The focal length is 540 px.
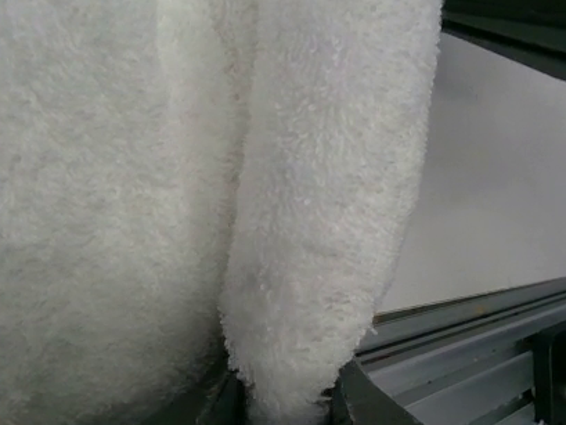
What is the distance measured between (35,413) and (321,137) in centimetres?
9.4

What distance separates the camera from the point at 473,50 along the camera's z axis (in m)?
0.263

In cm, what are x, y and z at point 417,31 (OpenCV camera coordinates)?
(3.4, -4.5, 13.6)

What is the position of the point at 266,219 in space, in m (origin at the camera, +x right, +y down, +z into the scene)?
(-0.004, 0.002, 0.136)

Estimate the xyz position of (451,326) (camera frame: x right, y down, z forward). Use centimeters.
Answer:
(7.7, 5.2, 23.8)

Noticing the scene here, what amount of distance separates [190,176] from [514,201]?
0.203 meters

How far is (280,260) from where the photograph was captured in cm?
12.9

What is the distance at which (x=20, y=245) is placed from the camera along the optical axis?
0.121 m

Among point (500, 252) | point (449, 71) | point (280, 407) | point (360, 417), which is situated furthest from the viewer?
point (500, 252)

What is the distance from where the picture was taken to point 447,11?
0.484ft

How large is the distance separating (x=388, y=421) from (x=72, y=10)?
107mm

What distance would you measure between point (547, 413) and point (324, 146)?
238 mm

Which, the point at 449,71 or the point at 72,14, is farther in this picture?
the point at 449,71

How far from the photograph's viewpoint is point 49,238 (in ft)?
0.409

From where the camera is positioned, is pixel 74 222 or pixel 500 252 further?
pixel 500 252

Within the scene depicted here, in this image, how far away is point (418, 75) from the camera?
0.447 feet

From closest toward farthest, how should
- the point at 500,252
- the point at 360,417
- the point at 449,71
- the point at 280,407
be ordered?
the point at 360,417, the point at 280,407, the point at 449,71, the point at 500,252

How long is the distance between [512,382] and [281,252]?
0.662 ft

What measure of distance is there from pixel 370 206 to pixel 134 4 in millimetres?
72

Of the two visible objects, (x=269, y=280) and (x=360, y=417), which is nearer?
(x=360, y=417)

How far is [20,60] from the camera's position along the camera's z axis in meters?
0.120

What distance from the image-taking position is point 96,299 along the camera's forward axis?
0.131 metres

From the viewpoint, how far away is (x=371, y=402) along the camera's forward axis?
0.321ft
